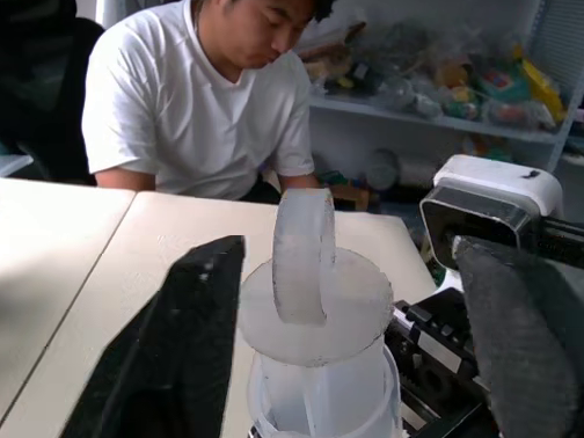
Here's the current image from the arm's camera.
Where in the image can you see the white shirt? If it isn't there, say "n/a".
<206, 89>
